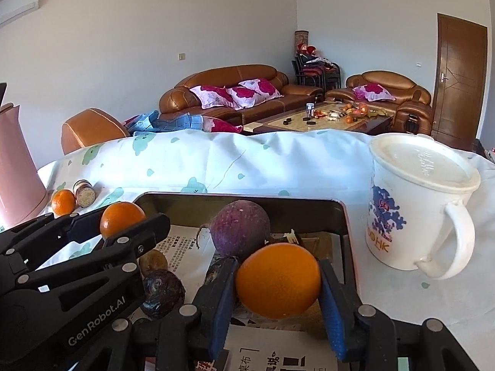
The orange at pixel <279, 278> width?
3.8 centimeters.

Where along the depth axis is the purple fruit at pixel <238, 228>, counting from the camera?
17.0 centimeters.

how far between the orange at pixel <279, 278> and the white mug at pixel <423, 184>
10.8 centimeters.

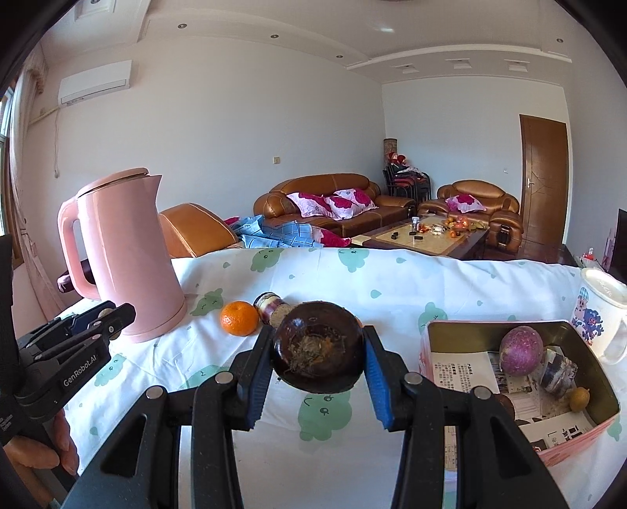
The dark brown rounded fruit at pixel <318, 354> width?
3.9 centimeters.

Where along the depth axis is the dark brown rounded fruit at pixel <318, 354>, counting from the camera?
9.3 centimeters.

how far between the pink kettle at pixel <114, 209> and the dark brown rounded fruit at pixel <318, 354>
29.5 centimeters.

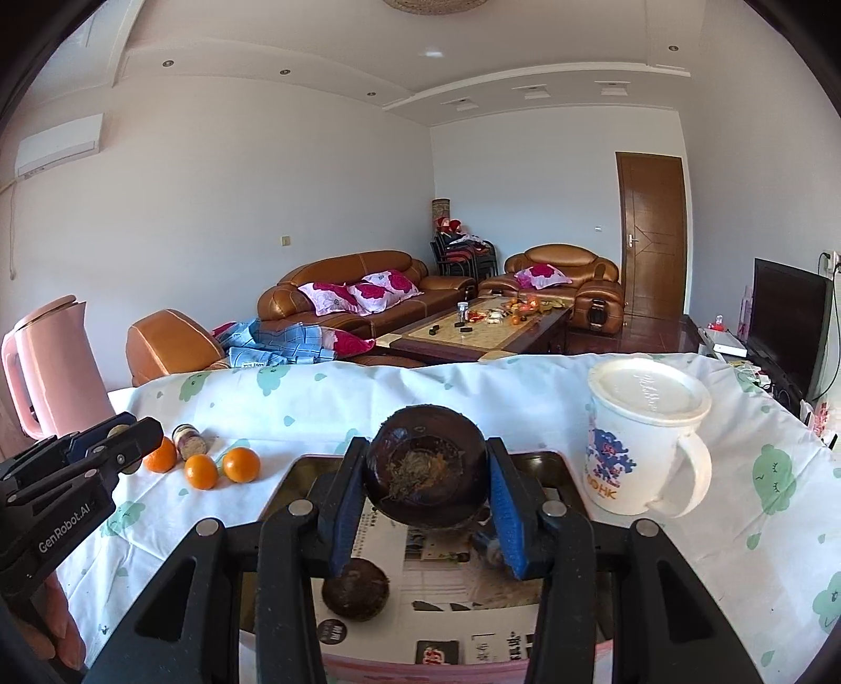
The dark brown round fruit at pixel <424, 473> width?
4.0 centimeters.

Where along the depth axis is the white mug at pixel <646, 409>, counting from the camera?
16.8 centimeters.

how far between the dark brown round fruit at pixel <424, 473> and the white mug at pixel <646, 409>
15.9 centimeters.

